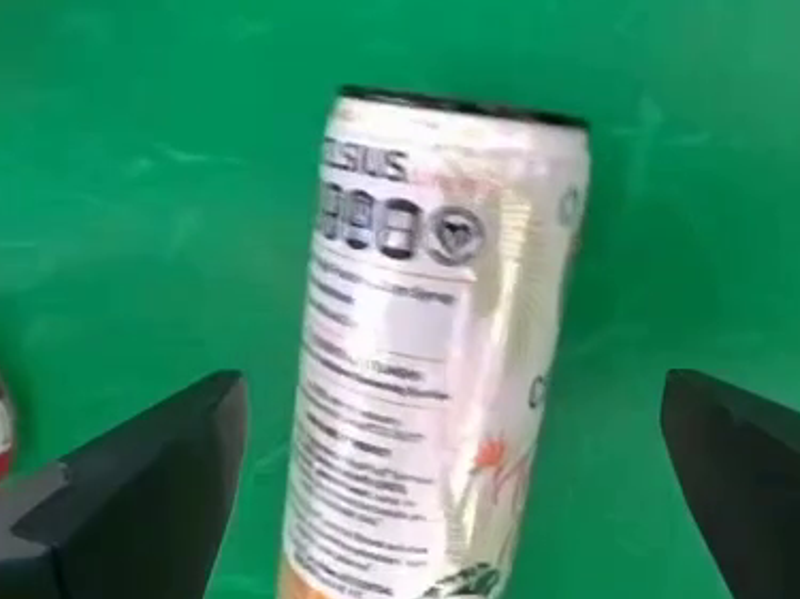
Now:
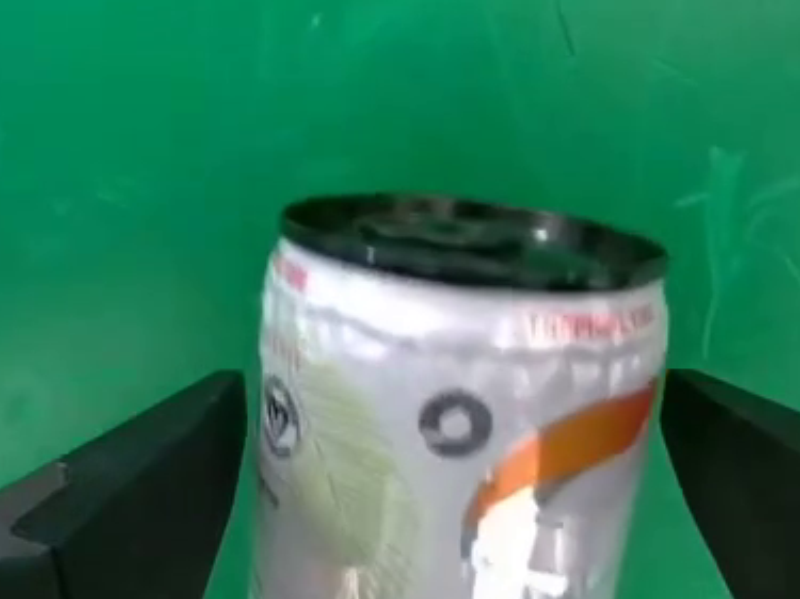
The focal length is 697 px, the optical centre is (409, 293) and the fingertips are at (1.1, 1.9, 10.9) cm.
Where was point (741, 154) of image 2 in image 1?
[663, 110]
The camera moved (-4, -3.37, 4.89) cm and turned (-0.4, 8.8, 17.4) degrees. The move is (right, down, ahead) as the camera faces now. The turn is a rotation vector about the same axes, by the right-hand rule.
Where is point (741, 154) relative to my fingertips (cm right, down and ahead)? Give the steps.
Same point in image 1: (663, 110)
Lens distortion: small
Without the rotation = (663, 110) rotated by (0.4, -8.8, -17.4) degrees = (486, 62)
Shift in x = 486 - 741 = -255 px
Pixels from centre = 486 - 409 = 77 px
Depth = (focal length * move right - pixels from centre * move ahead) / shift = (697 * (-4) - 77 * 4.89) / (-255) = (-2788 - 376.53) / (-255) = -3164.53 / (-255) = 12.4 cm
Right of the camera = (x - centre x) * depth / focal length = (741 - 409) * 12.4 / 697 = 5.9 cm
Down from the camera = (y - centre y) * depth / focal length = (154 - 293) * 12.4 / 697 = -2.5 cm
Offset = (right, down, depth) - fingertips = (5.9, -2.5, 12.4) - (1.1, 1.9, 10.9) = (4.8, -4.4, 1.5) cm
Between the fingers? no
